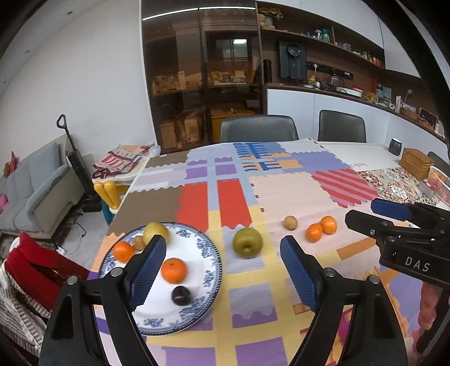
How wide must the gripper open to fit around the large green fruit @ (247, 240) (centimetres)?
4.6 centimetres.
Can you estimate how far the large green fruit @ (247, 240) is from the plate @ (158, 317) (centimetres)?
17.3 centimetres.
